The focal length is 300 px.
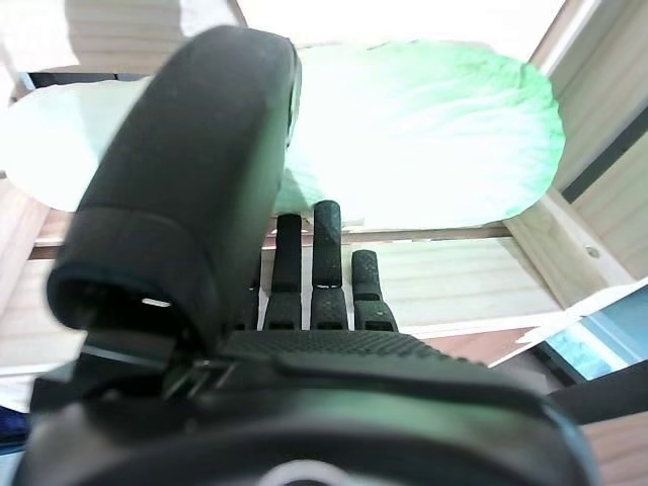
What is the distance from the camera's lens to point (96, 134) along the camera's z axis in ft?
0.40

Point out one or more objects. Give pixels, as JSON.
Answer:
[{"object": "cabbage", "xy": [425, 133]}]

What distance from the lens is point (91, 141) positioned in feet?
0.40
